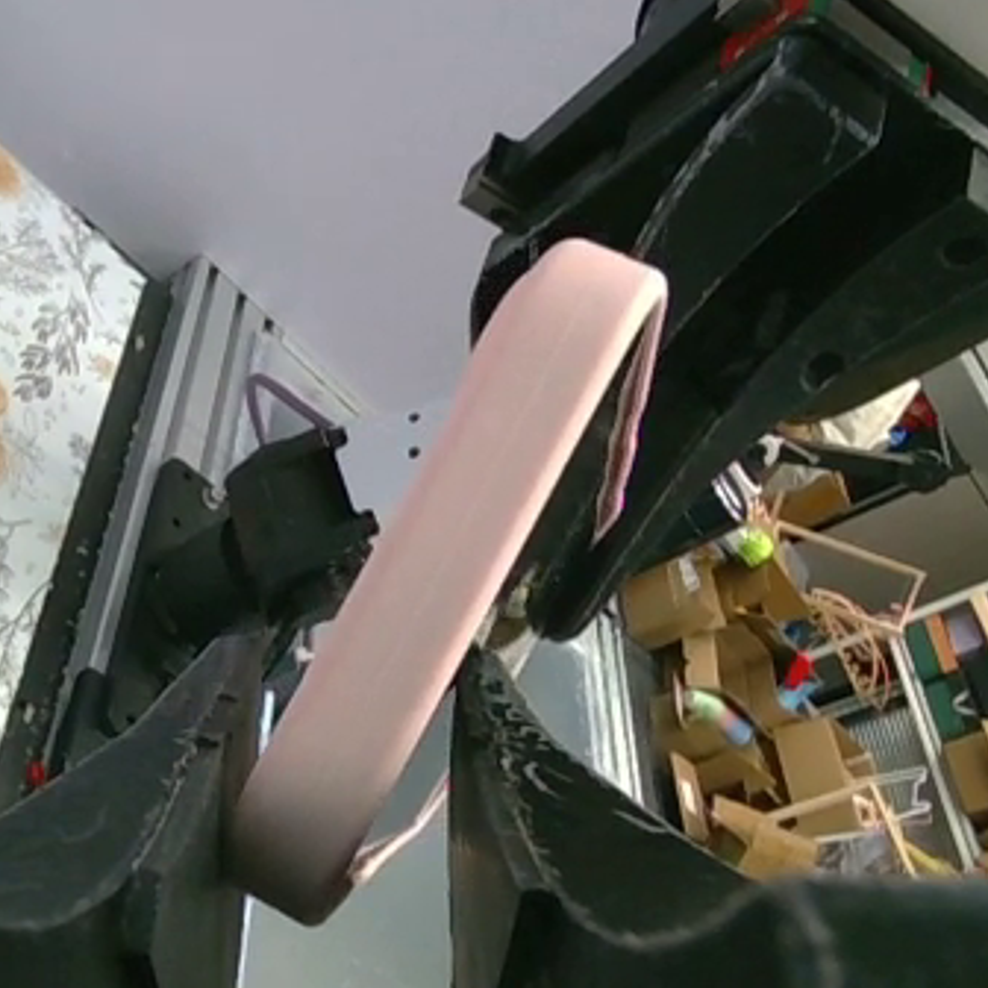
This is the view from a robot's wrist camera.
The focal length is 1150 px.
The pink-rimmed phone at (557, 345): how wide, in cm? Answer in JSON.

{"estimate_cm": 1.2}

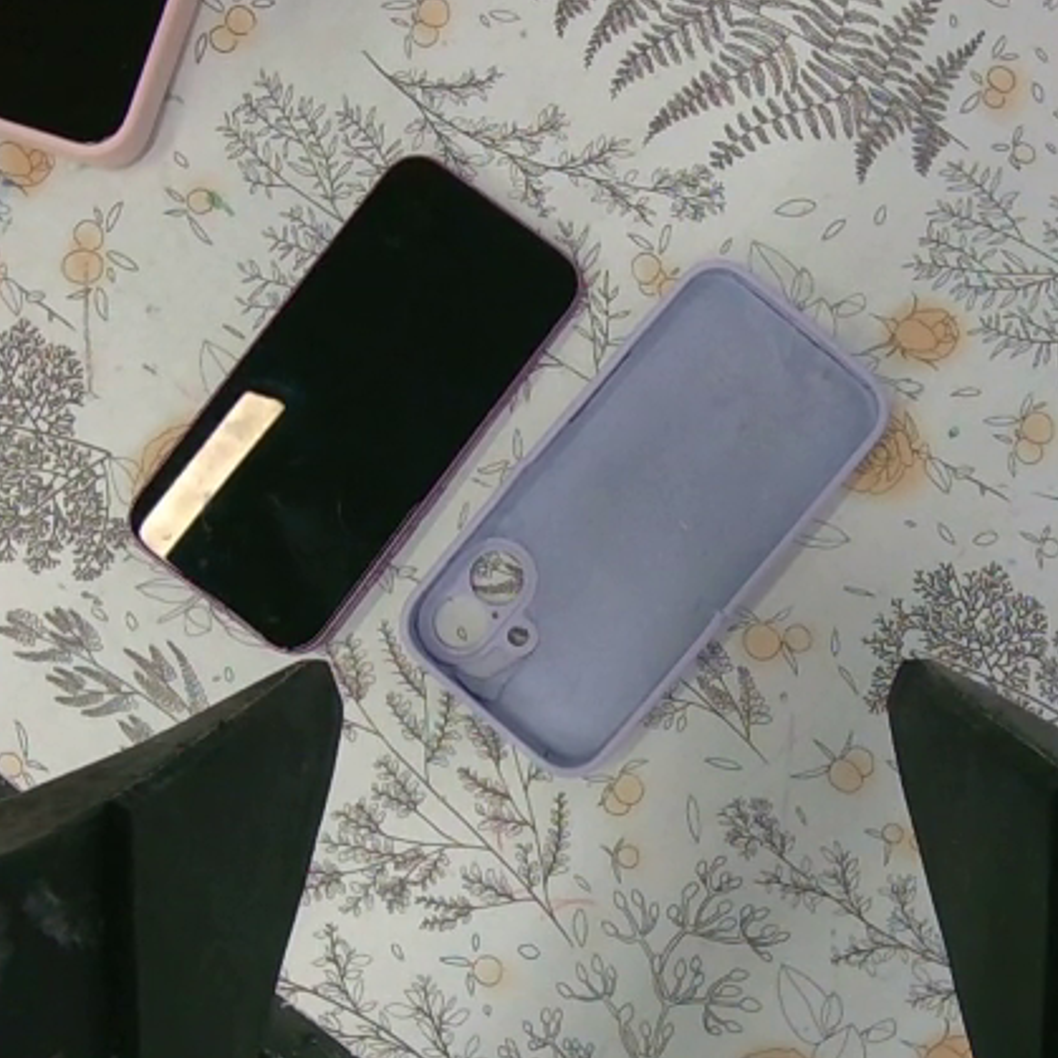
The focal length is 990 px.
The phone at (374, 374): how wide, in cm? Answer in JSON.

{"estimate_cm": 6.9}

